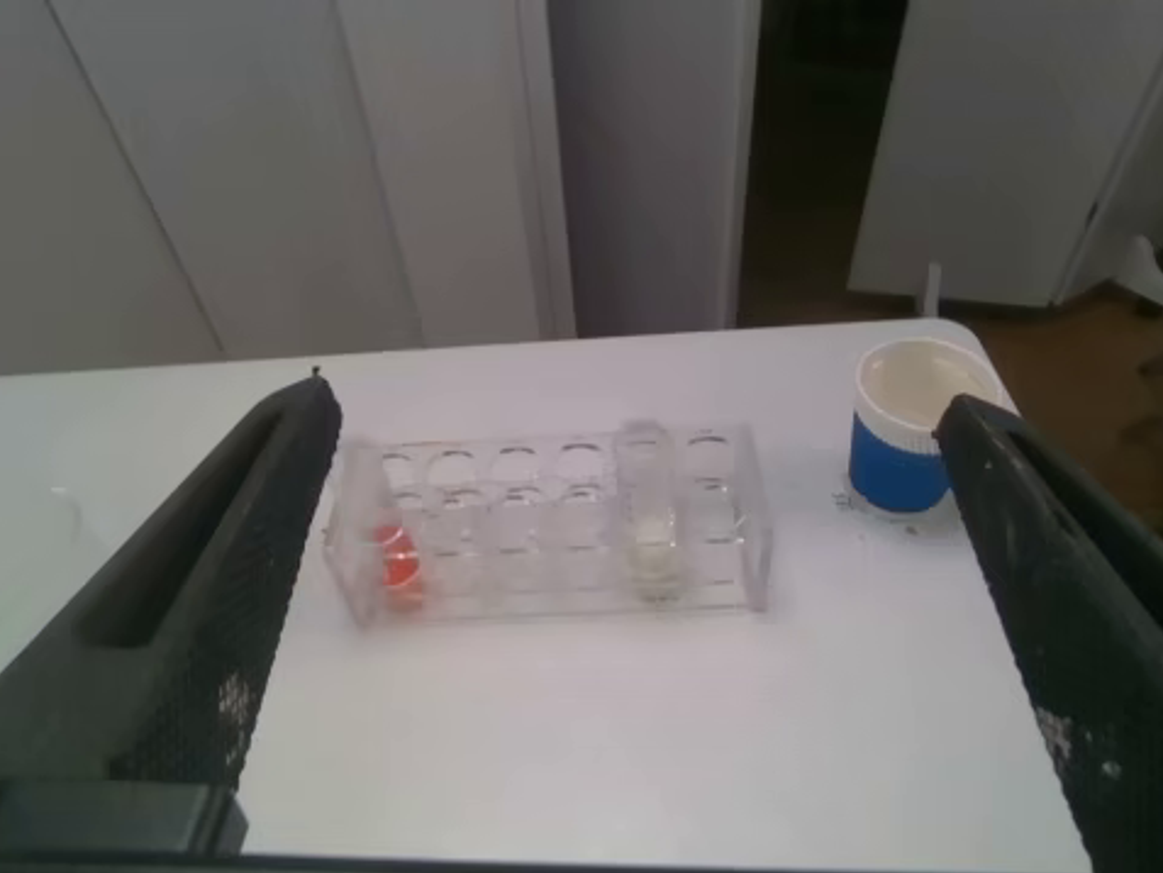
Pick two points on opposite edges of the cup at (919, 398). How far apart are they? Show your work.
Physical size ≈ 10.1 cm
Edge pixels: (861, 495), (952, 345)
Apparent size = sqrt((952 - 861)^2 + (495 - 345)^2) = 175 px
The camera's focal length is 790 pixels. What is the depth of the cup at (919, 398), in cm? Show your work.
Depth = focal length * physical size / apparent size = 790 * 10.1 / 175 = 45.6 cm
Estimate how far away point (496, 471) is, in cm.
46.3
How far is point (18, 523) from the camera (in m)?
0.538
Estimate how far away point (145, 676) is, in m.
0.072
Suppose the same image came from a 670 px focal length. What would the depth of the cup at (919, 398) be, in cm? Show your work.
Depth = focal length * physical size / apparent size = 670 * 10.1 / 175 = 38.7 cm
